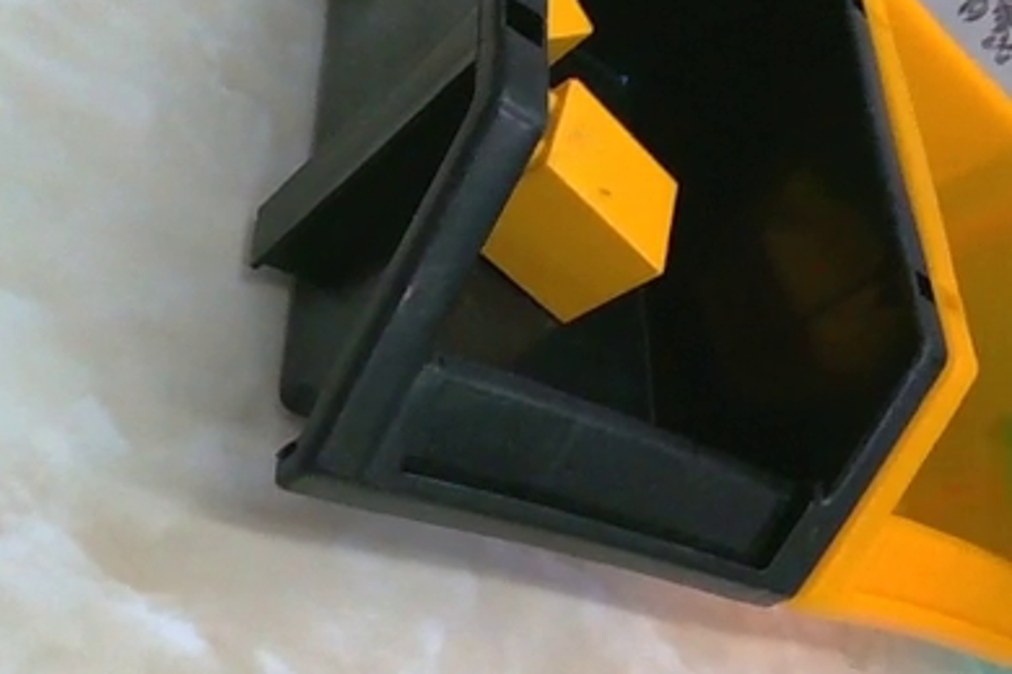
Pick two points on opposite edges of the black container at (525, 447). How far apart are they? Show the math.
Actual size: about 12.9 cm
Edges: (321, 114), (905, 206)
Apparent size = sqrt((905 - 321)^2 + (206 - 114)^2) = 591 px
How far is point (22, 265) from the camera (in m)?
0.163
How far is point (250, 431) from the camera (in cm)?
18.1
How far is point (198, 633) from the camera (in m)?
0.161
